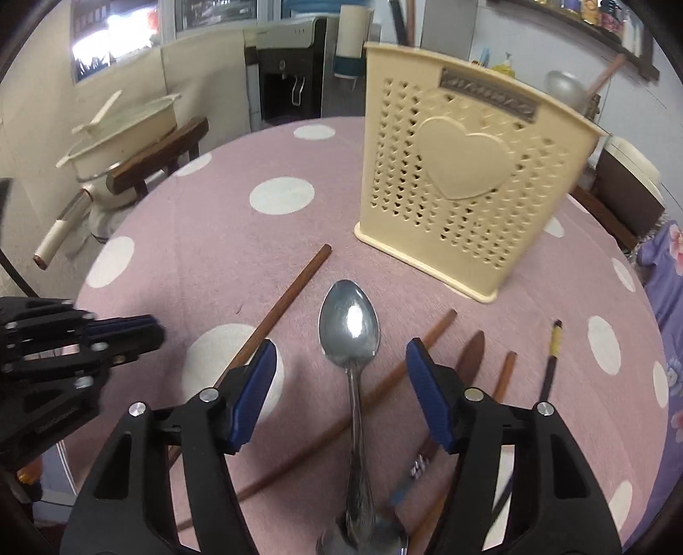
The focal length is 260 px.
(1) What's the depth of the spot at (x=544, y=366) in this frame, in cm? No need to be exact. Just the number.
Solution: 15
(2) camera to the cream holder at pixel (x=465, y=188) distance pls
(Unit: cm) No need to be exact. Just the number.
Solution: 14
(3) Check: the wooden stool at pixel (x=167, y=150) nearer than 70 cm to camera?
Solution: Yes
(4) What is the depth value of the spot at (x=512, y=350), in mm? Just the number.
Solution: 158
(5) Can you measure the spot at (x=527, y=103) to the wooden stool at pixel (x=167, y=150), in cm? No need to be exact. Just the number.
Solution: 49
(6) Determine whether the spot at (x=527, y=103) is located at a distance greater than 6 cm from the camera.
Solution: Yes
